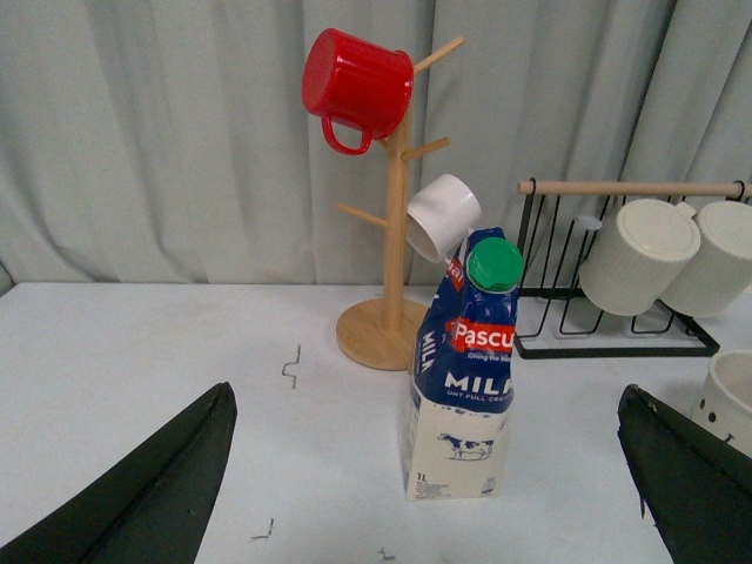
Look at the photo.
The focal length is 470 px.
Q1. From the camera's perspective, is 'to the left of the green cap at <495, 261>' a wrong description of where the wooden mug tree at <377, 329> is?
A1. No.

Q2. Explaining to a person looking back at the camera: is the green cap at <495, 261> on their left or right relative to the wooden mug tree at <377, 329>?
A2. Left.

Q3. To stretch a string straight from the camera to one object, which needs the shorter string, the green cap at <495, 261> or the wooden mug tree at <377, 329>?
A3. The green cap.

